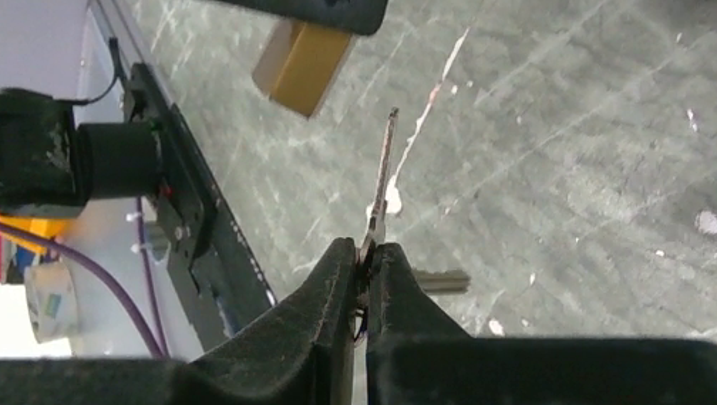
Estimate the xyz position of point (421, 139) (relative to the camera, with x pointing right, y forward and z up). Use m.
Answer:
(0.028, 0.269, 0.028)

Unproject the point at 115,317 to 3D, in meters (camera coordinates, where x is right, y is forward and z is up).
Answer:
(-0.273, 0.720, -0.130)

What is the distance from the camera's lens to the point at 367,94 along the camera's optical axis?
29.8cm

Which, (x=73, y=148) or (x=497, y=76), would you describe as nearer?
(x=497, y=76)

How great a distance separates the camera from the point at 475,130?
242mm

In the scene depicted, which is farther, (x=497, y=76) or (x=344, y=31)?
(x=497, y=76)

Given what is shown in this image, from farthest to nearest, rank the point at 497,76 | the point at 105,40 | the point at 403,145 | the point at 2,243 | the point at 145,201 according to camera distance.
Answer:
the point at 2,243 > the point at 105,40 > the point at 145,201 > the point at 403,145 > the point at 497,76

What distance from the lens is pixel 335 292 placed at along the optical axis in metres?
0.11

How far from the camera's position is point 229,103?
429mm

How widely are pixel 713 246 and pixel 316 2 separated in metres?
0.14

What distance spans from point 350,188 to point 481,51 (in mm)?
109

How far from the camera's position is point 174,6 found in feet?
1.64

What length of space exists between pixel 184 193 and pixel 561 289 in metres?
0.34

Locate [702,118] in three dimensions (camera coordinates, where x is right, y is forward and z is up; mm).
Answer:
(98, 170, 24)

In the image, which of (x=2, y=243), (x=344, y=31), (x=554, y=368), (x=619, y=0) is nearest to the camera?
(x=554, y=368)

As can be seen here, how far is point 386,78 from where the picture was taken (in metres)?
0.28

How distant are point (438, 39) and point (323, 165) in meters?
0.11

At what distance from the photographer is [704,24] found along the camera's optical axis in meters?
0.17

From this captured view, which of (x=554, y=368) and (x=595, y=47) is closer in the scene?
(x=554, y=368)

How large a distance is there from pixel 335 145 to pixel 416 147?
0.213 ft

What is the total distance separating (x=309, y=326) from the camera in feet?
0.30

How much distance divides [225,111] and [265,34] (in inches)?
3.08

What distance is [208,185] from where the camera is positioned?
1.526ft
